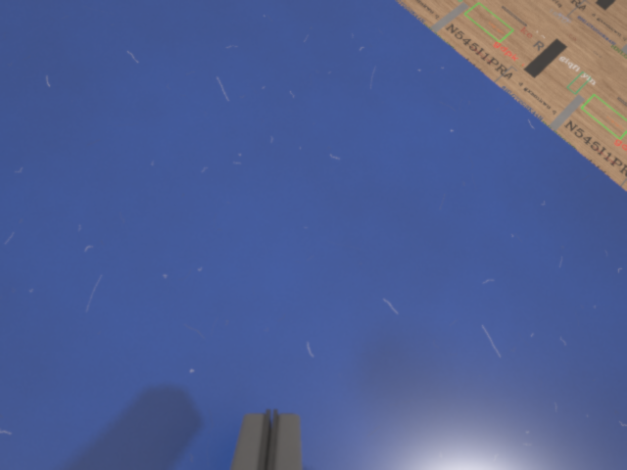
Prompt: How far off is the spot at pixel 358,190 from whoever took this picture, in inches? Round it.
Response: About 8 inches from the camera.

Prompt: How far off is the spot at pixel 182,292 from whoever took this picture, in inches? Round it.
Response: About 7 inches from the camera.

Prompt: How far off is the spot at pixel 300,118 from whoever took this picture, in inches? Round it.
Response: About 9 inches from the camera.

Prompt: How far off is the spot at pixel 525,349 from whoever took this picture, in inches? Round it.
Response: About 8 inches from the camera.

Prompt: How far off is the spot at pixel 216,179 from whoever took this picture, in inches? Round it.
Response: About 8 inches from the camera.

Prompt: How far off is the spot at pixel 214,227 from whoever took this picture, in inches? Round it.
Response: About 8 inches from the camera.

